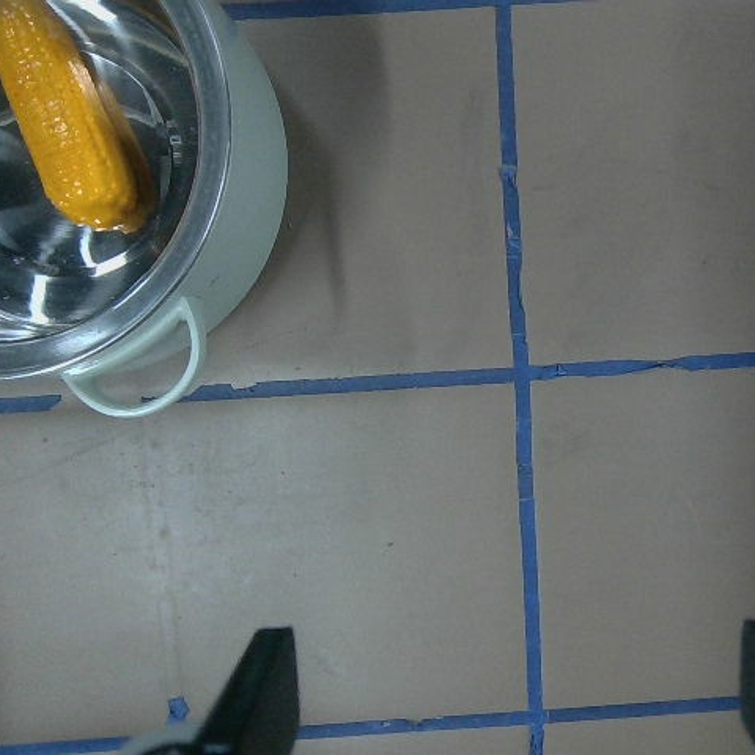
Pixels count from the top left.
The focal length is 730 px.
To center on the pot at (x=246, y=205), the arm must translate left.
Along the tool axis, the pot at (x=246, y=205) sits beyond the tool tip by 0.215 metres.
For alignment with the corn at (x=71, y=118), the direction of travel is left.
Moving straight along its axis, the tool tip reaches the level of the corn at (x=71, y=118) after 0.231 metres.
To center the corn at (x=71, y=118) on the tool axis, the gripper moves 0.213 metres left and 0.171 metres up.
